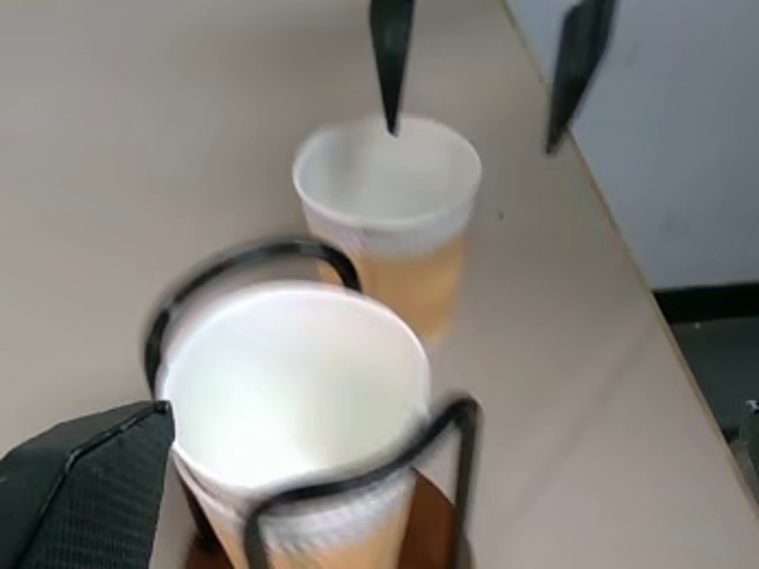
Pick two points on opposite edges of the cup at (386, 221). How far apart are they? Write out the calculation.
Real size ≈ 6.1 cm
Edges: (304, 207), (465, 236)
Apparent size = sqrt((465 - 304)^2 + (236 - 207)^2) = 164 px
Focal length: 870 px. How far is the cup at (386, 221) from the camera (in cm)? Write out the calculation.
Distance = focal length * real size / apparent size = 870 * 6.1 / 164 = 32.4 cm
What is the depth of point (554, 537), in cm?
32.0
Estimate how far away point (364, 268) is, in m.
0.327
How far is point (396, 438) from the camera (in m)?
0.233
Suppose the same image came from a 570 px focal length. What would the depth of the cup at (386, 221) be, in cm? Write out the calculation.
Distance = focal length * real size / apparent size = 570 * 6.1 / 164 = 21.2 cm
